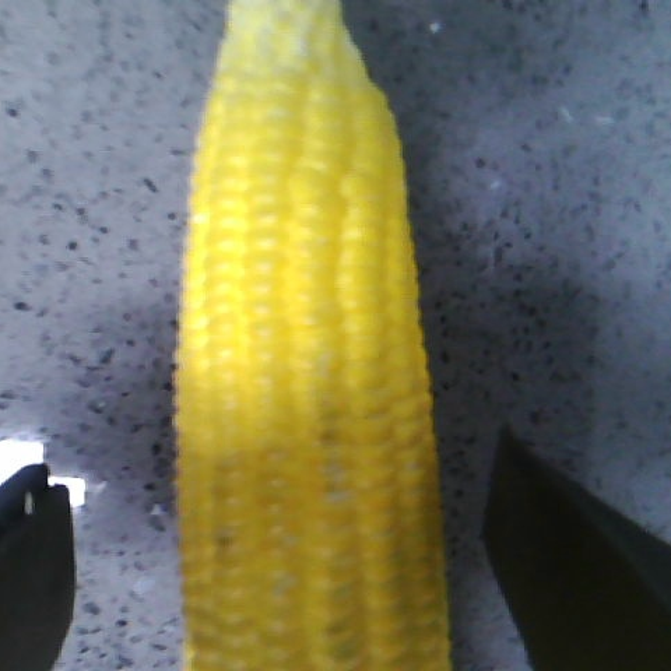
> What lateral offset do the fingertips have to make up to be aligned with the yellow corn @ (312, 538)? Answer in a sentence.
My estimate is 0.5 centimetres to the right.
